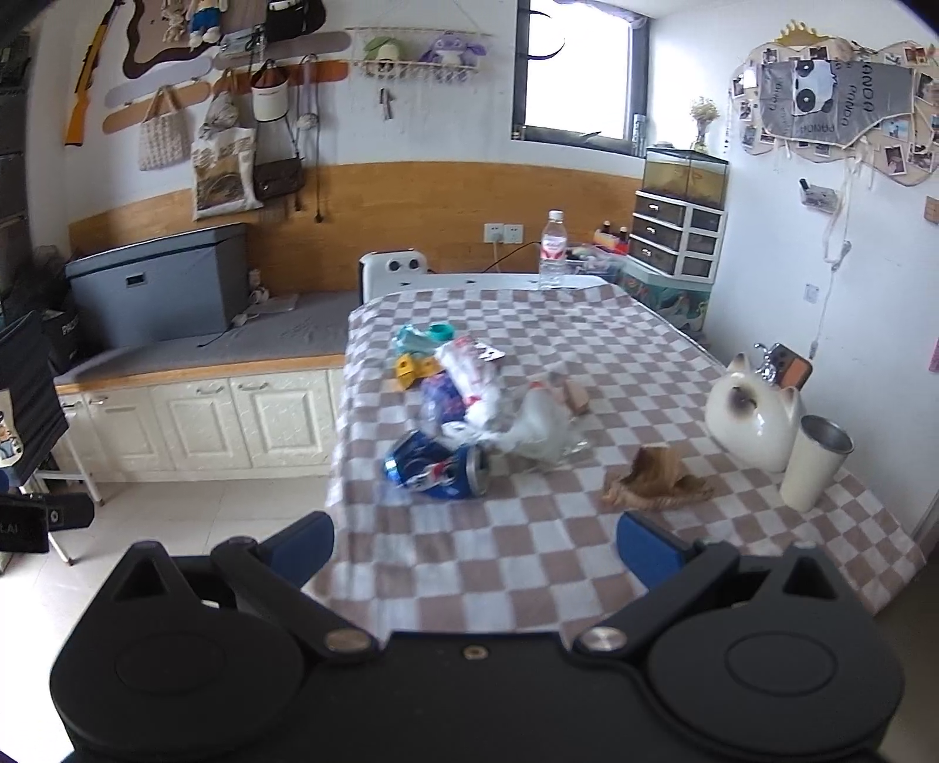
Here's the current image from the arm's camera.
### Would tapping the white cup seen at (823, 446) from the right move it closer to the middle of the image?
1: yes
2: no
1: yes

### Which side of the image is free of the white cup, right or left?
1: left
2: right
1: left

